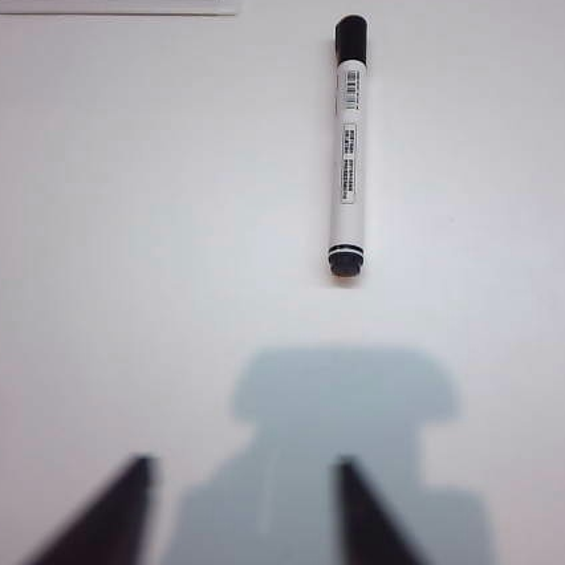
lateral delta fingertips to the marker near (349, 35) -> Right 2.6 cm
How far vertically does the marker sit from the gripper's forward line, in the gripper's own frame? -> Up 1.1 cm
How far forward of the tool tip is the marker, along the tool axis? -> About 26.0 cm
